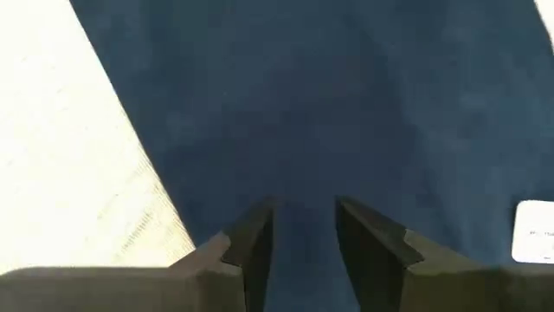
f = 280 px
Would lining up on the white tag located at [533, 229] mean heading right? Yes
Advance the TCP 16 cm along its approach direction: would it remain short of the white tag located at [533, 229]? No
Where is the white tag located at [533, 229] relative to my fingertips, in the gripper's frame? 16.2 cm right, 5.4 cm down, 6.5 cm forward
